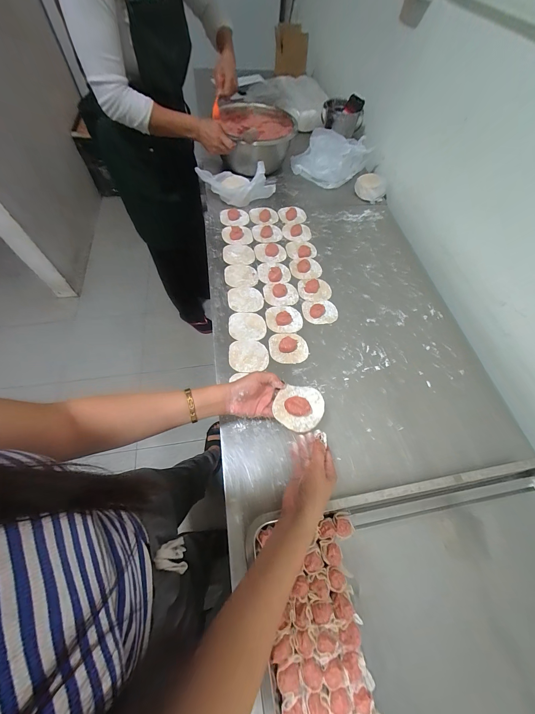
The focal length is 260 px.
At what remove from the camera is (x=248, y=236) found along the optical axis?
763 millimetres

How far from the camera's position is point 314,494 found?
1.117 feet

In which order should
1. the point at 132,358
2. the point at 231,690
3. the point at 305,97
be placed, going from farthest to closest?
the point at 132,358 > the point at 305,97 > the point at 231,690

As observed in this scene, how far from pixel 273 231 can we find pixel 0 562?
0.811 metres

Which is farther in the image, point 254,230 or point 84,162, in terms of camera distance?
point 84,162

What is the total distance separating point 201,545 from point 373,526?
34.04 inches

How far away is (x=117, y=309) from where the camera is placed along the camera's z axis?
1697mm

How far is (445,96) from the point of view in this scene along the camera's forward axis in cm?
86.5

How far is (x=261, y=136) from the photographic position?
77.4cm

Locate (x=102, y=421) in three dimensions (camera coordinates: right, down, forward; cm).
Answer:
(-21.7, 8.5, 34.4)

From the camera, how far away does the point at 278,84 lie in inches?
41.23

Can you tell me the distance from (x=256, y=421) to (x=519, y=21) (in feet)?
3.910

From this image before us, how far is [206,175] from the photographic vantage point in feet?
2.619

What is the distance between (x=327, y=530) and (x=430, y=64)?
1266 millimetres

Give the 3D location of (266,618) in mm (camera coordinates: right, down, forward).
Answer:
(-1, 273, 274)

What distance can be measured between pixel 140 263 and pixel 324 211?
1.365m

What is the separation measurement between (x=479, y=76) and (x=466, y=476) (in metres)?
1.133

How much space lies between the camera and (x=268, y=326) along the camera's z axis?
2.049 feet

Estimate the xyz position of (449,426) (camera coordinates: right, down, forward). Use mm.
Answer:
(367, 139, 529)

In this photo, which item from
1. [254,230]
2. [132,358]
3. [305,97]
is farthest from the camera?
[132,358]

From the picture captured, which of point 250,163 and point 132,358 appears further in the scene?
point 132,358

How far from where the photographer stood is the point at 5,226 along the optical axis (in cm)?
123.1

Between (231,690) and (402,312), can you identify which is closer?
(231,690)
